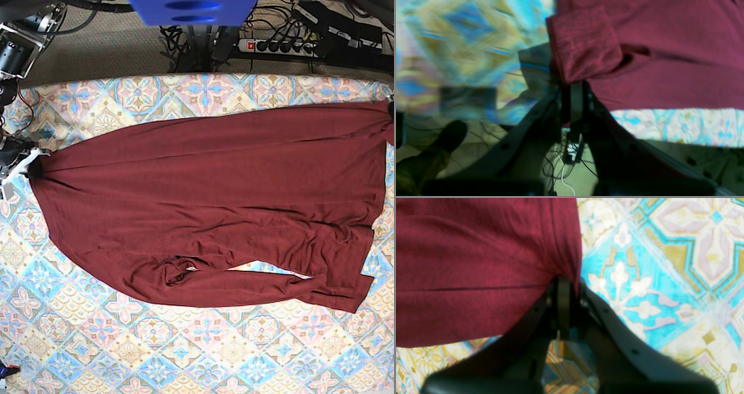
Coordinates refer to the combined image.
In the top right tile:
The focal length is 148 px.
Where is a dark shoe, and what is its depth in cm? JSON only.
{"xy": [450, 136], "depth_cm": 75.0}
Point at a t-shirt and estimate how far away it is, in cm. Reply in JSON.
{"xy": [586, 46], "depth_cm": 13.5}
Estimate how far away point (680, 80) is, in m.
0.199
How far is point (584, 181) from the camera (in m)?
1.102
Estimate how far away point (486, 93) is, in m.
0.147
